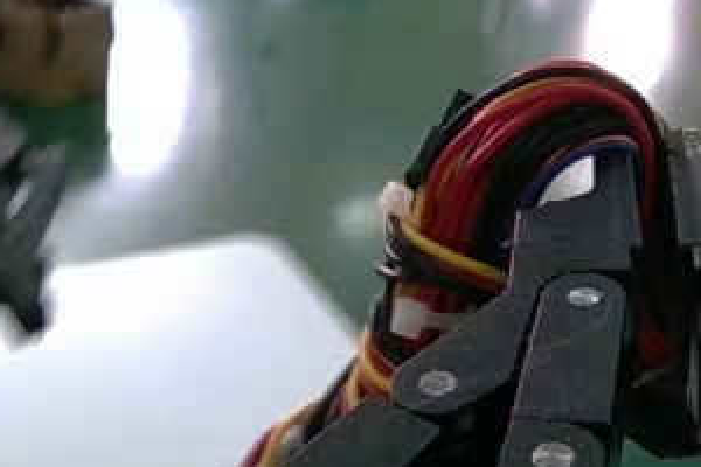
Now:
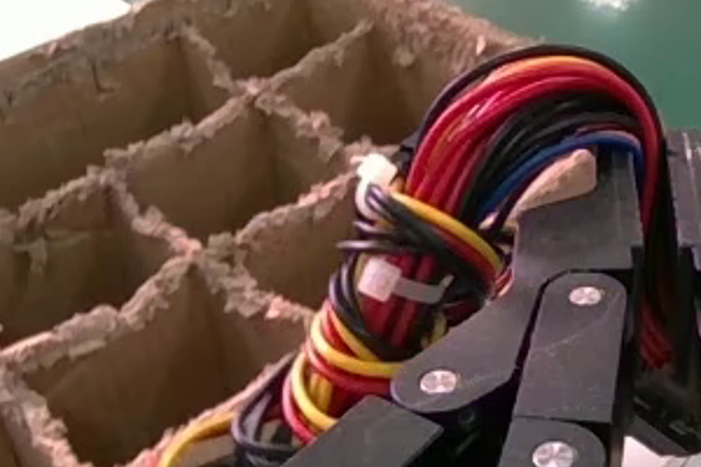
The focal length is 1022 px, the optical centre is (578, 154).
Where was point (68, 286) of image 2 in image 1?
out of view
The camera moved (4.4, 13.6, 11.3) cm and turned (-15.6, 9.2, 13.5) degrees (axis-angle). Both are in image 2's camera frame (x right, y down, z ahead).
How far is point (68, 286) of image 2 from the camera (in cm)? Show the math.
Match in image 1: out of view, so can't triangulate
Depth ~ 47.3 cm
